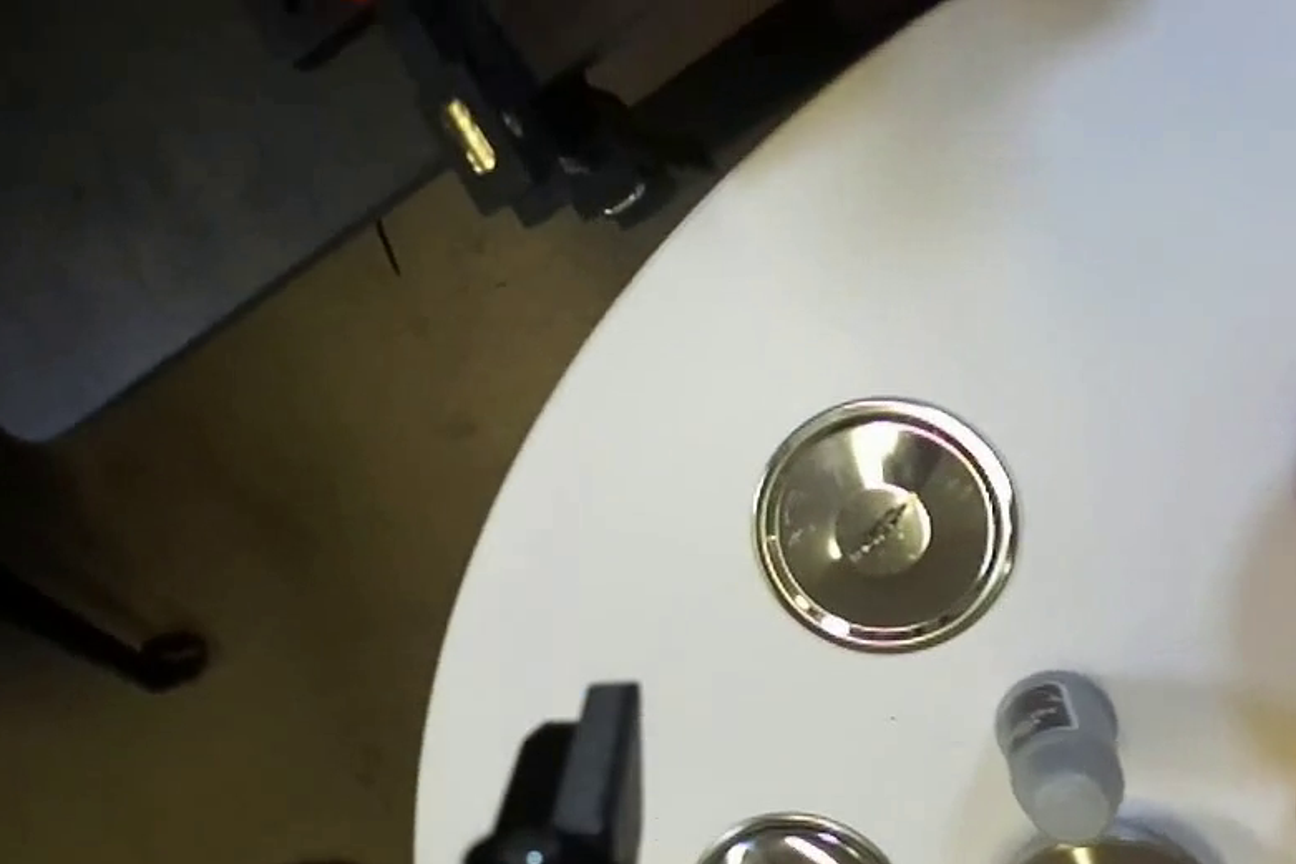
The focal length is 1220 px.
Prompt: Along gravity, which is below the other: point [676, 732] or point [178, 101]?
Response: Point [676, 732].

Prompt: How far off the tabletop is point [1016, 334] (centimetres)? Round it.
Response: 0 cm.

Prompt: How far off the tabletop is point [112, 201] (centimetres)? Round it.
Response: 10 cm.

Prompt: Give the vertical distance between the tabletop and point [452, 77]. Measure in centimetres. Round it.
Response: 14 cm.

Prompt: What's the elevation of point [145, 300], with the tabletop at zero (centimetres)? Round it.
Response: 10 cm.

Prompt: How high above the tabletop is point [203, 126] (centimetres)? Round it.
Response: 10 cm.

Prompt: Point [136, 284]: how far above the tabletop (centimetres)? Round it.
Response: 10 cm.

